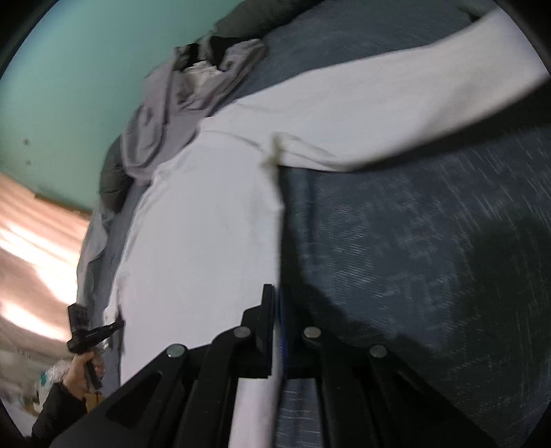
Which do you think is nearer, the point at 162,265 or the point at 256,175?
the point at 256,175

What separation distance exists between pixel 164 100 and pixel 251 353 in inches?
23.44

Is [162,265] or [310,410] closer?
[310,410]

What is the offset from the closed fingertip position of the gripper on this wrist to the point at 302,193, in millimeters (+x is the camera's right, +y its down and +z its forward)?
(16, -65, 8)

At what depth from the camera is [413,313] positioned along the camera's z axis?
0.070 metres

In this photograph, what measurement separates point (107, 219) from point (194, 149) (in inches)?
44.60

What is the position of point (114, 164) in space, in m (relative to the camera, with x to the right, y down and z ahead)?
(-0.744, -0.332, 0.720)

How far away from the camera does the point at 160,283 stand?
0.251m

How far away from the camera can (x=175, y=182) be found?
33.6 centimetres

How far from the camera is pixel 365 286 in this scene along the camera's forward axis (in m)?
0.090

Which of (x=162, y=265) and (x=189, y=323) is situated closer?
(x=189, y=323)

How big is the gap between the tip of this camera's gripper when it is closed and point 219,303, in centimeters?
5.8

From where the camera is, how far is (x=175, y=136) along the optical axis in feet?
1.405

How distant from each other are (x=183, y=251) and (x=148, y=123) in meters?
0.542

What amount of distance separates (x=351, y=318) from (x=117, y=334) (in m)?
0.576

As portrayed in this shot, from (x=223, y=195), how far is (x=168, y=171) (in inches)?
10.91

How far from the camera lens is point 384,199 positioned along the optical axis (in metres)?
0.097

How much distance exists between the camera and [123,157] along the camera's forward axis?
50.3 cm

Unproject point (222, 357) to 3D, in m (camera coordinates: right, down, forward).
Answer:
(-0.018, 0.041, 0.062)

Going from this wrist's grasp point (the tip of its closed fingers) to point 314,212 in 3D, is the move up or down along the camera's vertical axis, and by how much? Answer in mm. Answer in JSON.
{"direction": "up", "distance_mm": 51}

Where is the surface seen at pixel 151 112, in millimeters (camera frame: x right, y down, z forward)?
(-372, -371, 472)

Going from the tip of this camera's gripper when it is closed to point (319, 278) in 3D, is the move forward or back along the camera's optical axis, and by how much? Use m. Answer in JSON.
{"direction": "back", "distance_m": 0.020}

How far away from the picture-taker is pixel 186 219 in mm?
248

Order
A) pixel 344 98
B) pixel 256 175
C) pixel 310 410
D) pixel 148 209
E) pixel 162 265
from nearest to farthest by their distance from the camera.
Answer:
pixel 310 410 < pixel 344 98 < pixel 256 175 < pixel 162 265 < pixel 148 209

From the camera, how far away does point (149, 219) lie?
370 mm

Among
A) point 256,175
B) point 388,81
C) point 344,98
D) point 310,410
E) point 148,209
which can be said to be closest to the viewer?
point 310,410

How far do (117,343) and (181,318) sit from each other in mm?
410
